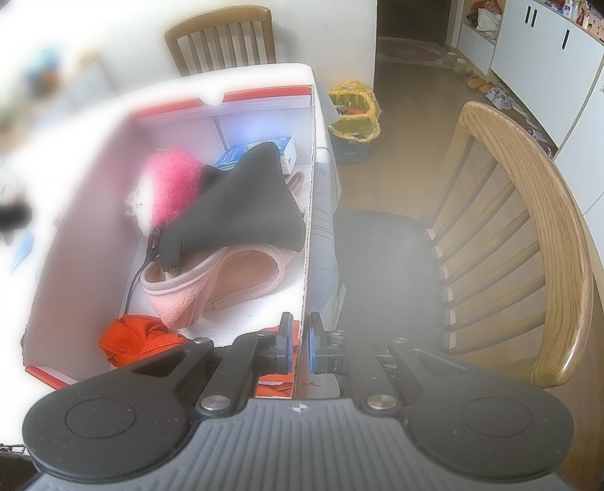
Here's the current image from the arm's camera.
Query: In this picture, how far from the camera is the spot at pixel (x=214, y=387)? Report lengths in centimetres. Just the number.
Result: 6.7
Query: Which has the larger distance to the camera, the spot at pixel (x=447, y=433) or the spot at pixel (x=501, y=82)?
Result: spot at pixel (x=501, y=82)
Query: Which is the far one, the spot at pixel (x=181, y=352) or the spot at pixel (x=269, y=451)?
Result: spot at pixel (x=181, y=352)
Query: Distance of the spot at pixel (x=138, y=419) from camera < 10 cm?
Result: Yes.
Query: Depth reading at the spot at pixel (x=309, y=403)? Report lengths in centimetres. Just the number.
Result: 6.1
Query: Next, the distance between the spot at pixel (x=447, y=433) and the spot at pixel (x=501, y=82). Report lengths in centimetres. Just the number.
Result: 266.1
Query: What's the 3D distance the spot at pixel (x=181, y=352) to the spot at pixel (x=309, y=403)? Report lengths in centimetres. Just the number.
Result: 4.9
